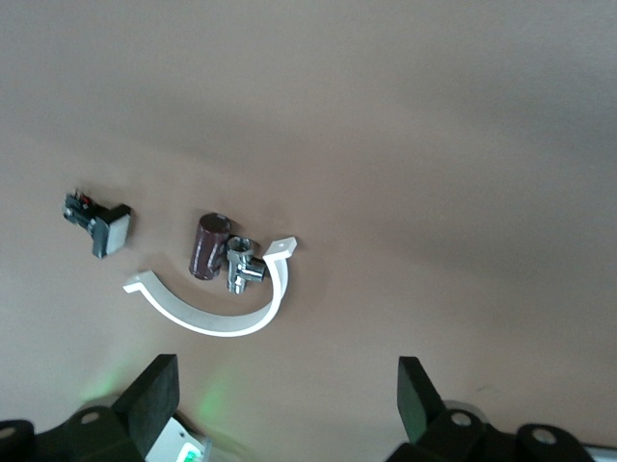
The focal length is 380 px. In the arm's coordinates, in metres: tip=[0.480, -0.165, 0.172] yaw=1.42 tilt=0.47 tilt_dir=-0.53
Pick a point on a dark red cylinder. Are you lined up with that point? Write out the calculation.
Dark red cylinder: at (208, 245)
Going straight down, the gripper lands at: (337, 201)
Gap right in the image ≈ -0.113 m
Gap up in the image ≈ -0.039 m
Image right, in the arm's axes = (cos(yaw), sin(yaw)) = (cos(1.42), sin(1.42)) = (0.150, 0.989)
Image up, in the arm's axes = (-sin(yaw), cos(yaw)) = (-0.989, 0.150)
Move = gap right · image right + gap up · image up = -0.113 · (0.150, 0.989) + (-0.039) · (-0.989, 0.150) = (0.022, -0.118) m
New position = tip + move = (0.480, -0.165) + (0.022, -0.118) = (0.502, -0.283) m
Length of the move = √(0.022² + (-0.118)²) = 0.120 m
Lined up (within 0.02 m)? 0.120 ≥ 0.02, so no
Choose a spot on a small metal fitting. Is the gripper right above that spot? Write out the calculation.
Small metal fitting: at (242, 268)
Going straight down, the gripper lands at: (337, 201)
Gap right in the image ≈ -0.089 m
Gap up in the image ≈ -0.068 m
Image right, in the arm's axes = (cos(yaw), sin(yaw)) = (cos(1.42), sin(1.42)) = (0.150, 0.989)
Image up, in the arm's axes = (-sin(yaw), cos(yaw)) = (-0.989, 0.150)
Move = gap right · image right + gap up · image up = -0.089 · (0.150, 0.989) + (-0.068) · (-0.989, 0.150) = (0.054, -0.098) m
New position = tip + move = (0.480, -0.165) + (0.054, -0.098) = (0.534, -0.263) m
Length of the move = √(0.054² + (-0.098)²) = 0.112 m
Lined up (within 0.02 m)? 0.112 ≥ 0.02, so no
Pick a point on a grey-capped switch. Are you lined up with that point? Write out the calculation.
Grey-capped switch: at (100, 223)
Going straight down, the gripper lands at: (337, 201)
Gap right in the image ≈ -0.215 m
Gap up in the image ≈ -0.022 m
Image right, in the arm's axes = (cos(yaw), sin(yaw)) = (cos(1.42), sin(1.42)) = (0.150, 0.989)
Image up, in the arm's axes = (-sin(yaw), cos(yaw)) = (-0.989, 0.150)
Move = gap right · image right + gap up · image up = -0.215 · (0.150, 0.989) + (-0.022) · (-0.989, 0.150) = (-0.010, -0.216) m
New position = tip + move = (0.480, -0.165) + (-0.010, -0.216) = (0.470, -0.381) m
Length of the move = √((-0.010)² + (-0.216)²) = 0.216 m
Lined up (within 0.02 m)? 0.216 ≥ 0.02, so no
